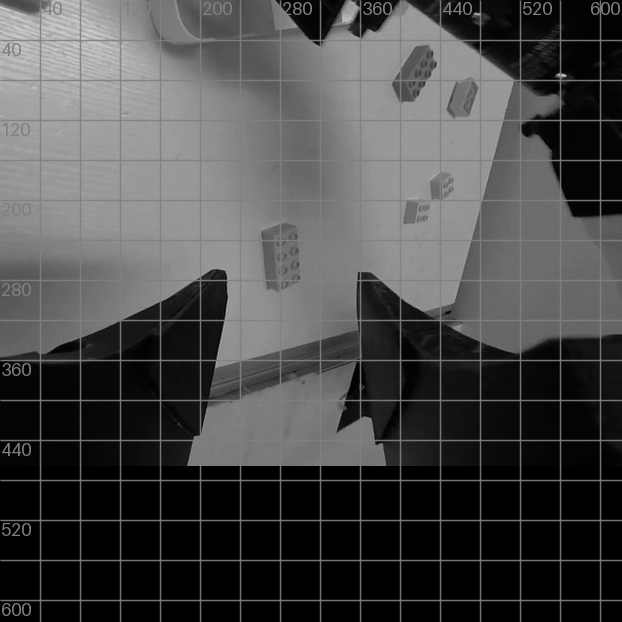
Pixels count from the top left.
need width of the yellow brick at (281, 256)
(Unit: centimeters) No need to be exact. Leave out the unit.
4
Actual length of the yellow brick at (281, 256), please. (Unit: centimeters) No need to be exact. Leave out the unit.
7
